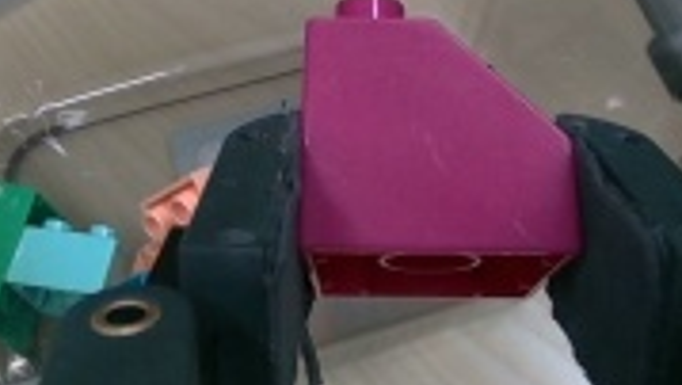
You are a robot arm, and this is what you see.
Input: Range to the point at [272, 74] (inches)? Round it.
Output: 13 inches.
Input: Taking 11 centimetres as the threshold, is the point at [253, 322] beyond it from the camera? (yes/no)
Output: No.
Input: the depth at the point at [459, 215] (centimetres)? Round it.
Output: 9 centimetres.
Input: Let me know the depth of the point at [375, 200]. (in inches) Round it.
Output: 4 inches.
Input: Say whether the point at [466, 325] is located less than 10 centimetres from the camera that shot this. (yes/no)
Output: No.
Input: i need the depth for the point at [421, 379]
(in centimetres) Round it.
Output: 28 centimetres.
